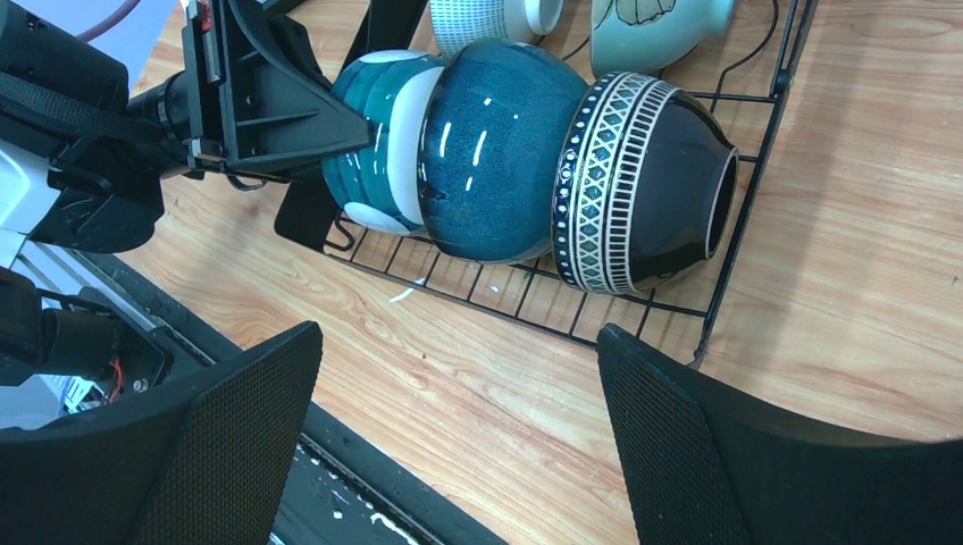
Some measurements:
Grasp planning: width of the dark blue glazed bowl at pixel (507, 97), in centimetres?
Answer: About 6.2 cm across.
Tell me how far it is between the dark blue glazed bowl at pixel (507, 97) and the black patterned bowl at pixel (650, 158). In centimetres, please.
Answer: My estimate is 6.6 cm.
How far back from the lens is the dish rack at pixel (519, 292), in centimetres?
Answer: Estimated at 32.8 cm.
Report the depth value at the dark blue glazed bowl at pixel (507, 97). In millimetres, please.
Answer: It's about 213 mm away.
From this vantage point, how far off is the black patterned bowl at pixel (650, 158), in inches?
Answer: I'd say 7.8 in.
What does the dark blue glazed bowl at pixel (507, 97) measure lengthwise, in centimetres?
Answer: It comes to about 10.4 cm.
